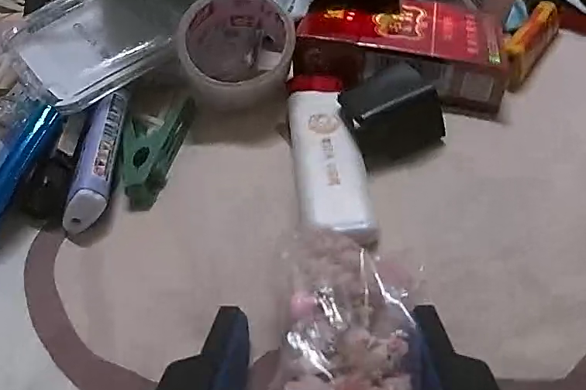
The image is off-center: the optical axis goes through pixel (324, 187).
so where's the tape roll relative to the camera? x, y, z please, in metres, axes x right, y down, z forward.
(-0.033, -0.059, 0.176)
Report the vector from the camera to the white tube as three numbers in metres, with axes x right, y down, z forward.
(0.002, -0.012, 0.152)
